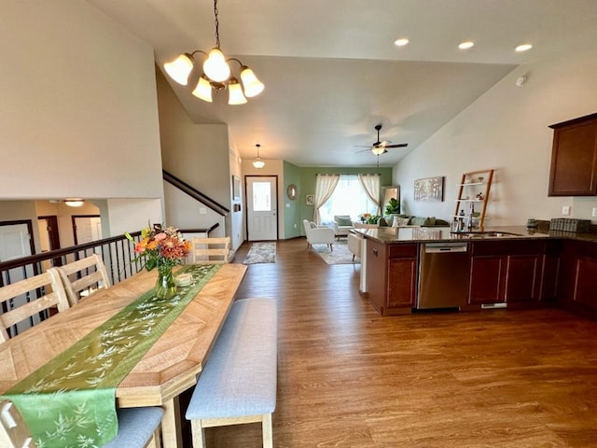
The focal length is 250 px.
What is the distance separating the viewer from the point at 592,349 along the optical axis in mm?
2205

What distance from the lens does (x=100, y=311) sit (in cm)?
143

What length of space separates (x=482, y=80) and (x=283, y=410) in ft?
18.4

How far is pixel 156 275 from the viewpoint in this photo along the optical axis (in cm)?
208

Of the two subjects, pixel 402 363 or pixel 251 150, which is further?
pixel 251 150

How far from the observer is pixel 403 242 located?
9.12 feet

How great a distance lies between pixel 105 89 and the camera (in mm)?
2861

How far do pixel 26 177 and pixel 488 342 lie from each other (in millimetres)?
4338

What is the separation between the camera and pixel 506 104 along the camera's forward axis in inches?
167

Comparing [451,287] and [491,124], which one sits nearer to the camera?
[451,287]

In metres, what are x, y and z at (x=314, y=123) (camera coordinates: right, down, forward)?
(0.36, -2.22, 5.57)

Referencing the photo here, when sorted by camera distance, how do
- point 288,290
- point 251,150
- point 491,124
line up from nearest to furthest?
point 288,290
point 491,124
point 251,150

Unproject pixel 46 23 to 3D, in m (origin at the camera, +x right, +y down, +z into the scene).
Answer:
(-2.24, -1.77, 2.23)

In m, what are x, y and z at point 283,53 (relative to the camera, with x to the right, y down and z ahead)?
(-0.21, -2.28, 3.38)

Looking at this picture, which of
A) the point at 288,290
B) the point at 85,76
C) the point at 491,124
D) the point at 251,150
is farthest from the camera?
the point at 251,150

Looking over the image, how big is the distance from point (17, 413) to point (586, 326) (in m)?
4.17

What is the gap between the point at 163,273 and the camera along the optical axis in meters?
1.60

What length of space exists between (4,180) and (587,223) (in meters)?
5.99

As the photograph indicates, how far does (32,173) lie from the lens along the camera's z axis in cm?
218

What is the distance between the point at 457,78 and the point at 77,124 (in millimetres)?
5386

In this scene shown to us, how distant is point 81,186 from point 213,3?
2.26 metres

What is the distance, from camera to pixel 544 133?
3672mm

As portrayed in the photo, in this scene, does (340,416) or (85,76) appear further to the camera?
(85,76)
